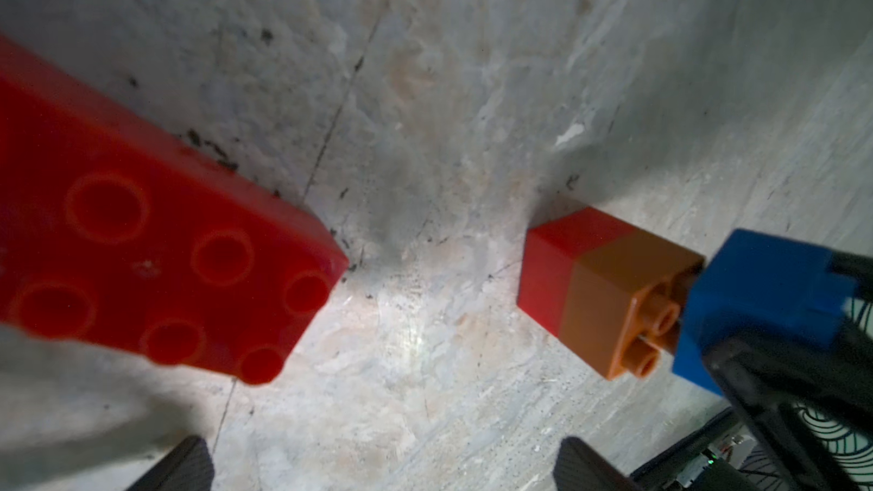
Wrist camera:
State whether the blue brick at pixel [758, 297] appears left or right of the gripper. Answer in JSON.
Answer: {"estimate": "right"}
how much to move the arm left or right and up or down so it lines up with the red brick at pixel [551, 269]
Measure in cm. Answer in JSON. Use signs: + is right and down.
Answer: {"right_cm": 5.6, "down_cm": -2.6}
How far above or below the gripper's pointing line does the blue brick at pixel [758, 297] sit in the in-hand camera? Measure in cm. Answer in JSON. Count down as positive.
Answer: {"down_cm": -3.4}
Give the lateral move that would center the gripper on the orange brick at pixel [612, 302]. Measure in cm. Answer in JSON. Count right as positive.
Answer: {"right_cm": 6.6}
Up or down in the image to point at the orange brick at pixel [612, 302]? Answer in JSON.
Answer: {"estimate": "up"}
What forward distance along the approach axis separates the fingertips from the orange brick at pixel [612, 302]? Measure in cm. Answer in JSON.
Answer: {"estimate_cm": 2.4}
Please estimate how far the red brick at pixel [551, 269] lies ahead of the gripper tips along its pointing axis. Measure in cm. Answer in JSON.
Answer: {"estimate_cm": 4.2}
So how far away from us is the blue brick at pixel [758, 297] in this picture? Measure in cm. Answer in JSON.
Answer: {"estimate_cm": 9.3}
